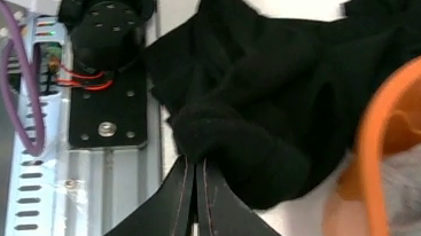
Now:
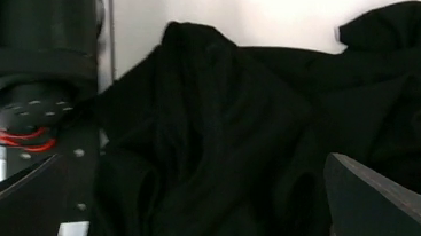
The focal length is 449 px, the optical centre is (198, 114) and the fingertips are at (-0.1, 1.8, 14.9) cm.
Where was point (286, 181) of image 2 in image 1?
[308, 96]
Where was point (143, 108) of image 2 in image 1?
[184, 56]
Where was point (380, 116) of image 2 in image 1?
[377, 53]
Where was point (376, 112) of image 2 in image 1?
[374, 51]
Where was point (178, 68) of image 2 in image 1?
[212, 25]
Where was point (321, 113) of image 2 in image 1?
[330, 57]
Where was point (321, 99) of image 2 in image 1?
[329, 50]
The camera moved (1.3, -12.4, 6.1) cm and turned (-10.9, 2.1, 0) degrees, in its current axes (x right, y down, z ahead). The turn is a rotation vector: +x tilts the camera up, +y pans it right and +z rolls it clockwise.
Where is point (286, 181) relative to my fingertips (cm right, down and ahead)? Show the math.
In image 1: (308, 96)
Lens distortion: small
Corrected for the turn = (308, 96) rotated by (10.9, -2.1, 0) degrees = (293, 9)
Disparity in y = 9 - 181 = -172 px
Pixels from centre = 9 - 114 = -105 px
Depth = (focal length × move down - pixels from centre × move ahead) / disparity = (449 × (-12.4) - (-105) × 6.1) / (-172) = (-5567.6 - (-640.5)) / (-172) = -4927.1 / (-172) = 28.6 cm
Right of the camera = (x - centre x) × depth / focal length = (286 - 198) × 28.6 / 449 = 5.6 cm
Down from the camera = (y - centre y) × depth / focal length = (181 - 114) × 28.6 / 449 = 4.3 cm
Offset = (right, down, depth) - fingertips = (5.6, 4.3, 28.6) - (-0.1, 1.8, 14.9) = (5.7, 2.5, 13.7) cm
Would the fingertips close on that exact spot? no
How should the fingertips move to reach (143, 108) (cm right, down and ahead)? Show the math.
In image 1: (184, 56)
Lens distortion: small
Corrected for the turn = (184, 56) rotated by (10.9, -2.1, 0) degrees = (166, -34)
Disparity in y = -34 - 108 = -142 px
Pixels from centre = -34 - 114 = -148 px
Depth = (focal length × move down - pixels from centre × move ahead) / disparity = (449 × (-12.4) - (-148) × 6.1) / (-142) = (-5567.6 - (-902.8)) / (-142) = -4664.8 / (-142) = 32.9 cm
Right of the camera = (x - centre x) × depth / focal length = (143 - 198) × 32.9 / 449 = -4.0 cm
Down from the camera = (y - centre y) × depth / focal length = (108 - 114) × 32.9 / 449 = -0.4 cm
Offset = (right, down, depth) - fingertips = (-4.0, -0.4, 32.9) - (-0.1, 1.8, 14.9) = (-3.9, -2.2, 18.0) cm
Would the fingertips close on that exact spot? no
